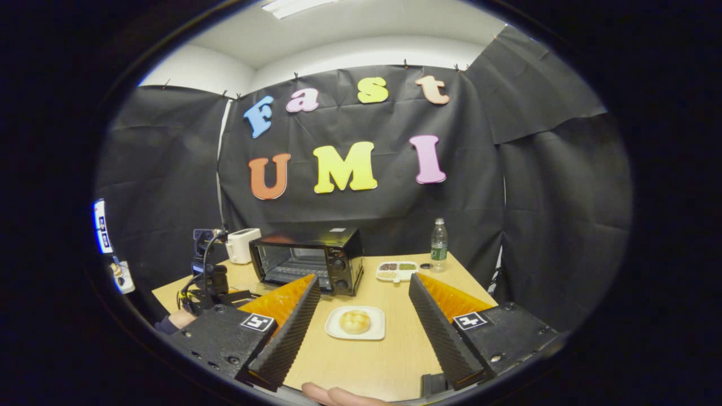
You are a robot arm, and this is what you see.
Input: What depth does the camera see point (381,240) at, in cm?
Output: Roughly 96 cm.
Input: Please report the distance between the lens and point (329,271). (in cm)
Output: Roughly 49 cm.
Input: How far from the camera would you say point (318,332) is, in cm?
Output: Roughly 32 cm.
Input: I want to know how far point (218,247) is from the camera. (in cm)
Output: Roughly 94 cm.
Input: Assess if point (480,263) is at a larger distance from the camera than point (388,336). Return a boolean.
Output: True
Input: Point (381,240) from point (480,263), distance, in cm?
Output: Roughly 68 cm.
